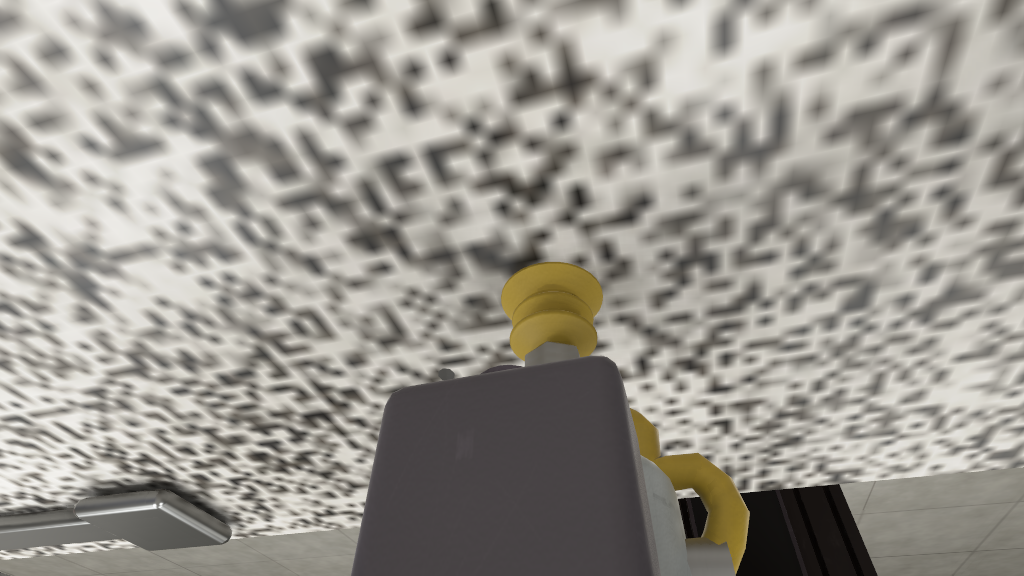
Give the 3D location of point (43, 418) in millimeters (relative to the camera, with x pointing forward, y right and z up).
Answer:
(179, -157, -44)

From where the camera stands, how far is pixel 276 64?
0.301 feet

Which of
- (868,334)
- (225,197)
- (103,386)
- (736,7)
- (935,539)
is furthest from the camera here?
(935,539)

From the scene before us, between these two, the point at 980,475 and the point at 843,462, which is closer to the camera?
the point at 843,462

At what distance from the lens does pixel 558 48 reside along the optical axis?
0.089 metres

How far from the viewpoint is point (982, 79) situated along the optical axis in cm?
9.1

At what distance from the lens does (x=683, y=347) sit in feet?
0.471

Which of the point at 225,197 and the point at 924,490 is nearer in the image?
the point at 225,197

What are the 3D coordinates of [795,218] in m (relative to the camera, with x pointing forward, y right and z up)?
(0.112, 0.060, 0.015)

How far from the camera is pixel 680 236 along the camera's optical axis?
11.6 cm

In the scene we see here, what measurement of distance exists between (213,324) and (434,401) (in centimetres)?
10.1

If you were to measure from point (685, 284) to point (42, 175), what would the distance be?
0.140 m

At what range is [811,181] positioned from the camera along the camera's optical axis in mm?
106

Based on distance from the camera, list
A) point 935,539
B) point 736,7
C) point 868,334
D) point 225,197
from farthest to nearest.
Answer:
point 935,539 → point 868,334 → point 225,197 → point 736,7

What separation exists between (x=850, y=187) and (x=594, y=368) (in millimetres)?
77

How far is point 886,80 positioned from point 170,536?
11.23 inches

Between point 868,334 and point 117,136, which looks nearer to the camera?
point 117,136

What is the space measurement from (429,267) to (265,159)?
0.041 metres

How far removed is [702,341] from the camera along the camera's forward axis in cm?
14.2

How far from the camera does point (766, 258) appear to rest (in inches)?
4.74

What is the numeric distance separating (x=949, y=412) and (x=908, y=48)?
0.419 feet

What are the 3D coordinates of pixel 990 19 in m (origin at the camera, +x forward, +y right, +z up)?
(0.084, 0.075, 0.042)

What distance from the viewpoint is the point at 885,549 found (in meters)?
2.645
